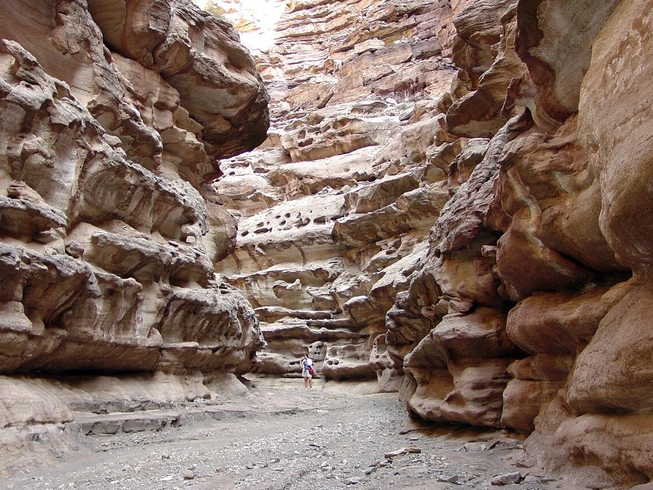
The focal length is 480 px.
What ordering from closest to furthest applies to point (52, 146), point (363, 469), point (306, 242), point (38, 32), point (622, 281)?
point (622, 281) → point (363, 469) → point (52, 146) → point (38, 32) → point (306, 242)

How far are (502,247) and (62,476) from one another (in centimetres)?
745

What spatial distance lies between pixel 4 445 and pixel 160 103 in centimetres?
1339

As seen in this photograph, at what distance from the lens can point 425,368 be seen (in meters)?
12.1

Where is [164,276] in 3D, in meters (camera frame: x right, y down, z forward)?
(-4.88, 0.95, 14.43)

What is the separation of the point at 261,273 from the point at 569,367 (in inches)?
1090

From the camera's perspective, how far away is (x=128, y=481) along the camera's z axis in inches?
258

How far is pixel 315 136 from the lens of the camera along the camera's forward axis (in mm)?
45767

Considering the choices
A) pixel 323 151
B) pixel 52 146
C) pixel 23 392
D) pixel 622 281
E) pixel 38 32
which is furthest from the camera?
pixel 323 151

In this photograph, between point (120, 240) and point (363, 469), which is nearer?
point (363, 469)

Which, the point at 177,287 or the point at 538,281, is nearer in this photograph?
the point at 538,281

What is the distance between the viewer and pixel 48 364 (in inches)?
426

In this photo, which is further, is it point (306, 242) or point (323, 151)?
point (323, 151)

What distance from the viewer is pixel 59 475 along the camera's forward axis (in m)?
7.06

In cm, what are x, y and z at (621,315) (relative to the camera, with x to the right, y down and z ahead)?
(297, 71, 487)

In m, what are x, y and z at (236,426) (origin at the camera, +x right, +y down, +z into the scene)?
(-2.27, 4.58, 12.09)

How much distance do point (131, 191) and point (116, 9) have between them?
273 inches

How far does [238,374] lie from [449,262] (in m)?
12.7

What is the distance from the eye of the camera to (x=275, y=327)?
29.2m

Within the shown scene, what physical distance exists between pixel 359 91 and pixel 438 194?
32.6 meters

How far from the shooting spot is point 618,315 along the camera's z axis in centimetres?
494

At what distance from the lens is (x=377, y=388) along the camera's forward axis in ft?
70.5

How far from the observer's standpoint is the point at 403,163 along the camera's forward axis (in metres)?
32.9
